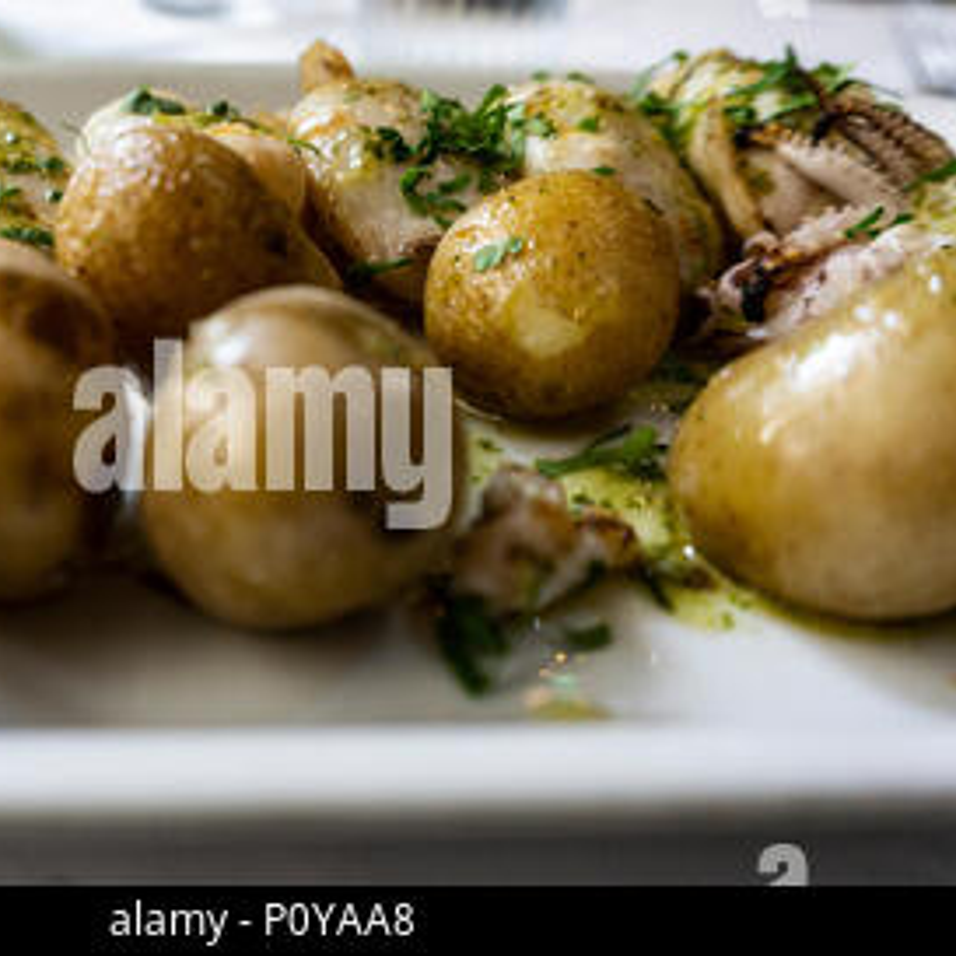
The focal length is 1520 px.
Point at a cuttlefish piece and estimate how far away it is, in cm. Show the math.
Position in the image: (789, 138)
Endpoints: (663, 110), (943, 166)
Size in pixels = √((943 − 663)² + (166 − 110)²) = 286 px
Actual size ≈ 5.9 cm
Depth = focal length × actual size / size in pixels = 1520 × 5.9 / 286 = 31.4 cm
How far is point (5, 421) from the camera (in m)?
0.21
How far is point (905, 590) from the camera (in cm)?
22.3
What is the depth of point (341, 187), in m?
0.29
